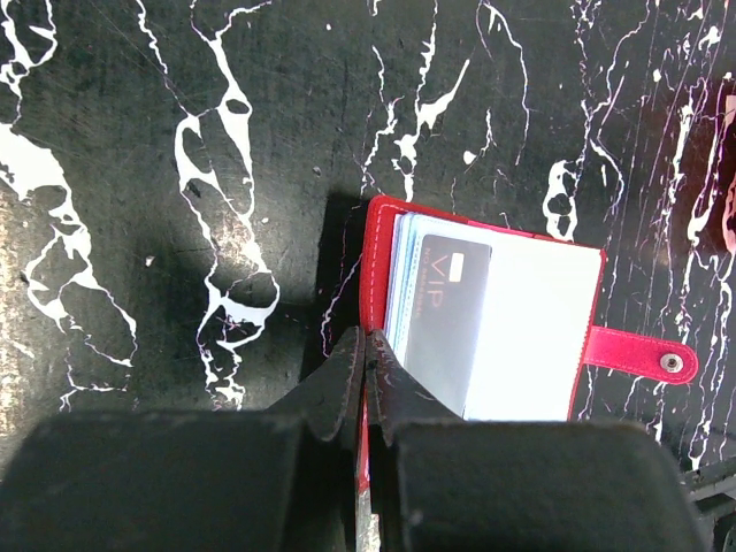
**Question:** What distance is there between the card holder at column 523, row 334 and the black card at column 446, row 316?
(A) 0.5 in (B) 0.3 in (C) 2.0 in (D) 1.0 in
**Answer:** C

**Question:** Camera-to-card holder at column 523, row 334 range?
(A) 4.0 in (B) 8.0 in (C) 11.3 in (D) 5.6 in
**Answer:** B

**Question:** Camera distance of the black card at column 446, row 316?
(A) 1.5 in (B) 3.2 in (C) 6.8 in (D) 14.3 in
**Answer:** C

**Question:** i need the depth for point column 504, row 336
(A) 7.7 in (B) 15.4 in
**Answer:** A

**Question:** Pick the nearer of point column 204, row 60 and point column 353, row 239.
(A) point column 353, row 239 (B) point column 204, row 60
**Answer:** B

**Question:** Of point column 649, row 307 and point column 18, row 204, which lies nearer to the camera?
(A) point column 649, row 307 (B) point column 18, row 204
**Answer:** B

